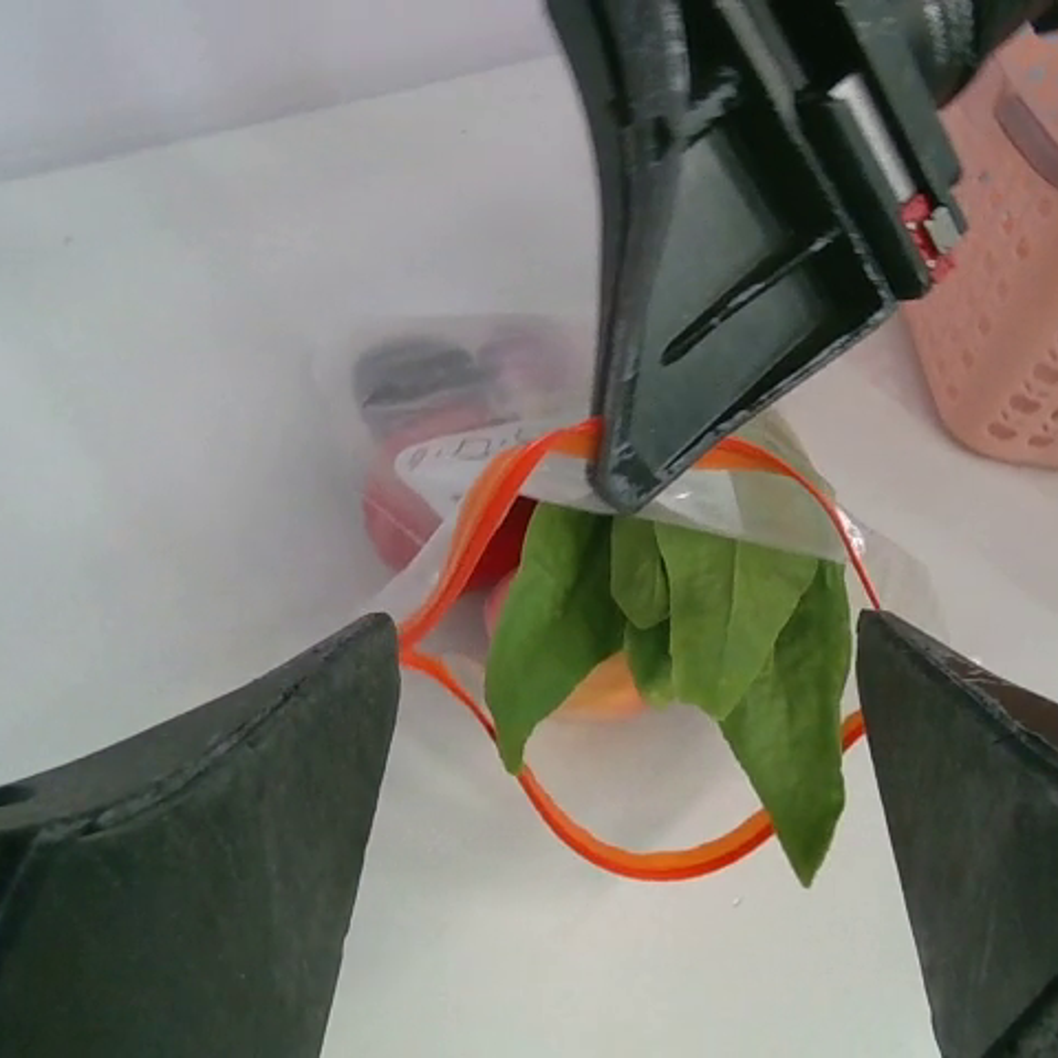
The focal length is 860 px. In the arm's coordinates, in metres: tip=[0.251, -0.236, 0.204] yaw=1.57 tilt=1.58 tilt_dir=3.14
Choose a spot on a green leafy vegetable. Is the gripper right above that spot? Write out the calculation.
Green leafy vegetable: pixel (560, 618)
Where the gripper would land: (541, 940)
Offset right in the picture ≈ -0.007 m, after correcting for the viewing angle (in raw pixels, the point is right of the landing spot)
Offset up in the picture ≈ 0.052 m
Picture right, in the arm's axes = (cos(yaw), sin(yaw)) = (cos(1.57), sin(1.57)) = (0.001, 1.000)
Picture up, in the arm's axes = (-sin(yaw), cos(yaw)) = (-1.000, 0.001)
Move = offset right * picture right + offset up * picture up = -0.007 * (0.001, 1.000) + 0.052 * (-1.000, 0.001) = (-0.052, -0.007) m
New position = tip + move = (0.251, -0.236) + (-0.052, -0.007) = (0.199, -0.243) m
Length of the move = sqrt((-0.052)^2 + (-0.007)^2) = 0.052 m
Lined up (within 0.02 m)? 0.052 >= 0.02, so no
